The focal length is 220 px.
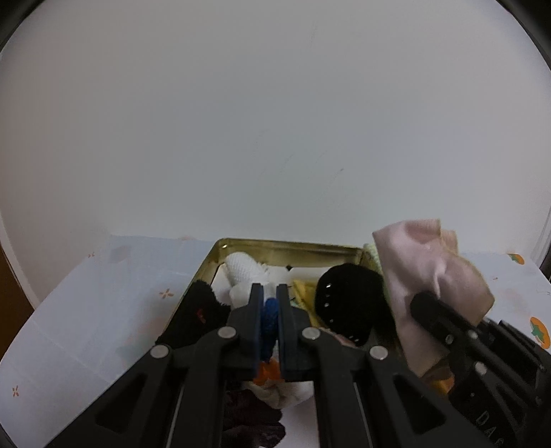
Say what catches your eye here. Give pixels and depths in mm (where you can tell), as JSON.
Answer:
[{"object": "desk", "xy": [83, 335]}, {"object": "black sock", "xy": [201, 313], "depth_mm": 181}, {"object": "gold metal tin", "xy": [286, 245], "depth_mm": 305}, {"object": "dark maroon fabric", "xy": [251, 424]}, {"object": "white knitted glove", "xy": [242, 272], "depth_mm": 249}]

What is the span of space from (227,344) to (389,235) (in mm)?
124

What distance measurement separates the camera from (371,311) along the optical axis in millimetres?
182

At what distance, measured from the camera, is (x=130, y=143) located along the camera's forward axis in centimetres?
30.3

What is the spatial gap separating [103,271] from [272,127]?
0.361m

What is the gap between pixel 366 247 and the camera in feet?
0.917

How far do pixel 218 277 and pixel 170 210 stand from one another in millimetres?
169

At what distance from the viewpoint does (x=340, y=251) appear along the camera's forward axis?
29.2 cm

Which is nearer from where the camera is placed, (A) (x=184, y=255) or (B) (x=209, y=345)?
(B) (x=209, y=345)

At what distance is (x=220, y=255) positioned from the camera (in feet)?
0.981

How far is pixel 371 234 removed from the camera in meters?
0.372

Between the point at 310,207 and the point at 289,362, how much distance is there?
299 mm

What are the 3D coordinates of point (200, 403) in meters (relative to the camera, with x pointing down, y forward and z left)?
(0.050, 0.043, 0.021)

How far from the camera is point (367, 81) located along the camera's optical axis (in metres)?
0.253

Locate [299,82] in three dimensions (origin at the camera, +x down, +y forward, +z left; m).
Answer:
(-0.202, 0.263, -0.034)

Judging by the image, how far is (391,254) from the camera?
0.436ft

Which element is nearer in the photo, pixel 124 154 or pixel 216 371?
pixel 216 371

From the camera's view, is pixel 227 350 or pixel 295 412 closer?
pixel 227 350
